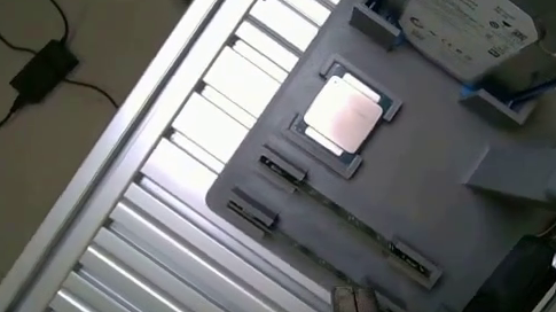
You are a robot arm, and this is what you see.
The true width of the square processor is 0.042 m.
